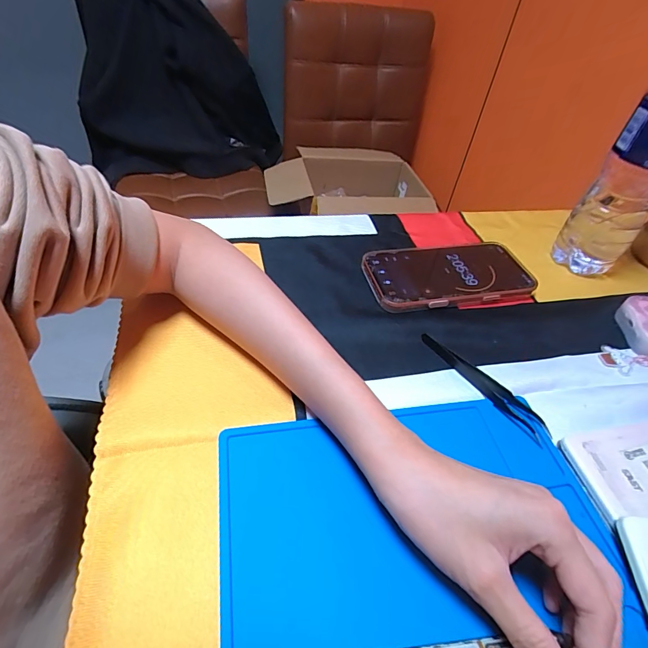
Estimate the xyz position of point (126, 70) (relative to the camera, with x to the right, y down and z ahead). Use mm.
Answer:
(-531, -683, 1063)

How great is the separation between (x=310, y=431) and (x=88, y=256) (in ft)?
0.581

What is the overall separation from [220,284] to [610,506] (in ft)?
0.965

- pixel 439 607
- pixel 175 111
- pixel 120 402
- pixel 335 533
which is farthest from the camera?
pixel 175 111

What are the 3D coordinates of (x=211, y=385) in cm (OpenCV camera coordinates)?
(-8.2, 4.5, 29.0)

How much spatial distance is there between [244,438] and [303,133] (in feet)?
3.813

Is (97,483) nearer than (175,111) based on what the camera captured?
Yes

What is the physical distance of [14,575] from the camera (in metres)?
0.248

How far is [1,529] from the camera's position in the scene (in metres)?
0.234

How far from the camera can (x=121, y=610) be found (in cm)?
19.5

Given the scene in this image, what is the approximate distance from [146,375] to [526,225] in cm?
47.0

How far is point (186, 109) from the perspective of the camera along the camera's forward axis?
1.133 meters

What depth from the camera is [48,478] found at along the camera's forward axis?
0.800ft

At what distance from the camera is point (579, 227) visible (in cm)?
42.7

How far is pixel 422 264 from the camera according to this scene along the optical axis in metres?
0.398

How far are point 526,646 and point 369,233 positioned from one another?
14.73 inches

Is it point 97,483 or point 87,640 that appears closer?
point 87,640

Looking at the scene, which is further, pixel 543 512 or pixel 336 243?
pixel 336 243

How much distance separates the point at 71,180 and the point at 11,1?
4.496 feet

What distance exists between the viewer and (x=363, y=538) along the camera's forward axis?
8.95 inches

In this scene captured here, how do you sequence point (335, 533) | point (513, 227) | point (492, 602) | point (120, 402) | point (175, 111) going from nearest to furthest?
point (492, 602) < point (335, 533) < point (120, 402) < point (513, 227) < point (175, 111)

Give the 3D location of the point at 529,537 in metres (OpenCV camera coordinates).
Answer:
(0.096, 0.100, 0.185)

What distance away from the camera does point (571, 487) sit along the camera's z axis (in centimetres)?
25.9
